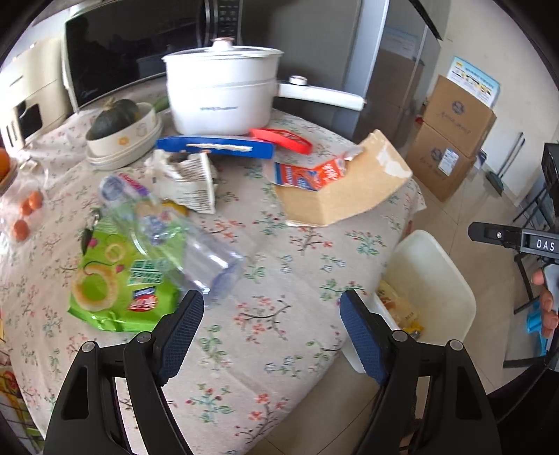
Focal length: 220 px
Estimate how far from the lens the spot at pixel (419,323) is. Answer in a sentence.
The camera is separated from the spot at pixel (419,323) by 417 mm.
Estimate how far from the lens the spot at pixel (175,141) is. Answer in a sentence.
The camera is separated from the spot at pixel (175,141) by 269 mm.
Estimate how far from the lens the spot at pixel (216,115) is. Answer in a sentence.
The camera is separated from the spot at pixel (216,115) by 324 mm.
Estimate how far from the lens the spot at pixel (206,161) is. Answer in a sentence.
The camera is separated from the spot at pixel (206,161) by 247 mm.
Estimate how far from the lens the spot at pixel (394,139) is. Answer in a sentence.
The camera is separated from the spot at pixel (394,139) by 885 mm.
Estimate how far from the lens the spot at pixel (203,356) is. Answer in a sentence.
The camera is separated from the spot at pixel (203,356) by 169 mm.
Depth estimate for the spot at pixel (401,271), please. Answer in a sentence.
Looking through the camera, the spot at pixel (401,271) is about 438 mm away.
